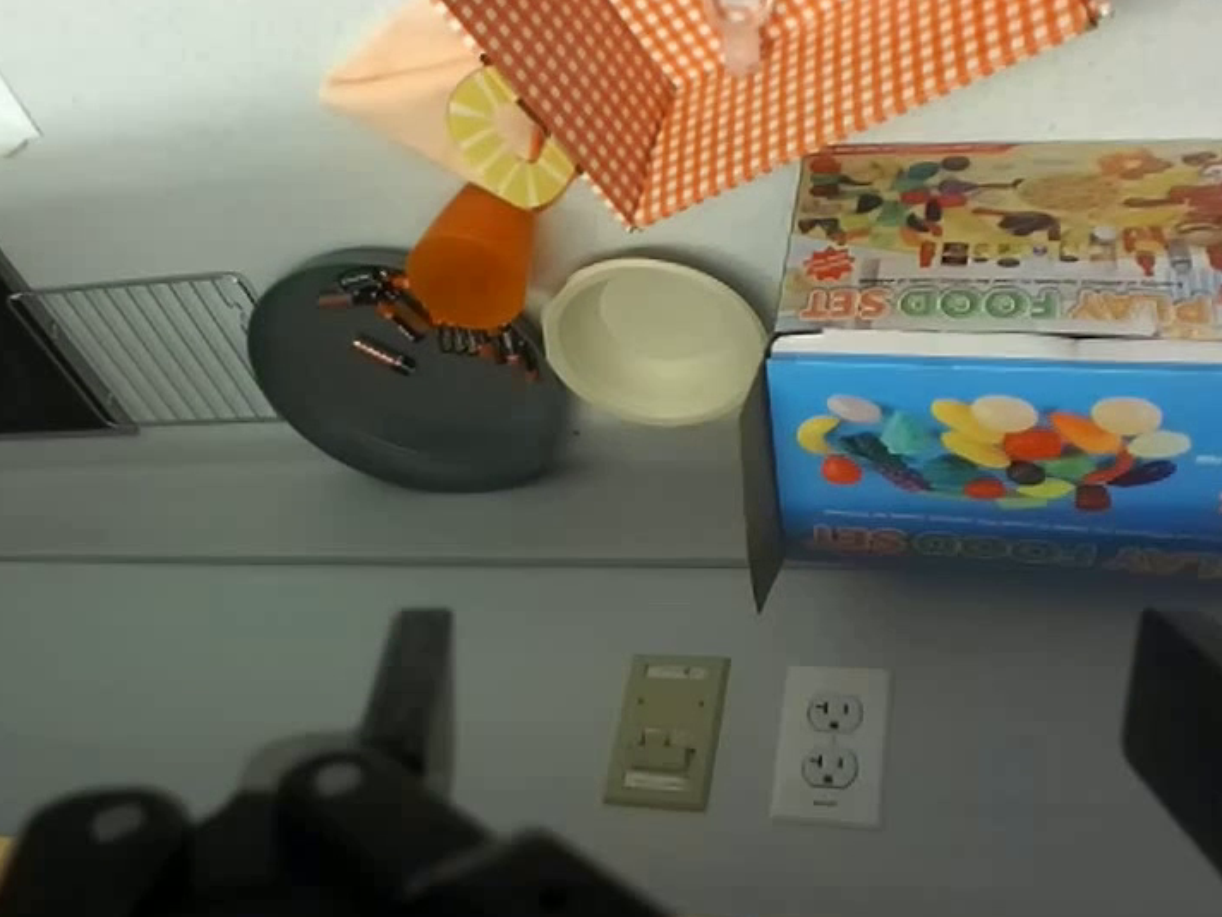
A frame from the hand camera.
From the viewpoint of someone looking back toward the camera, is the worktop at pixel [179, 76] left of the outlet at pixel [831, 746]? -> no
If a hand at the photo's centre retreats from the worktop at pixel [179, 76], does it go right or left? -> right
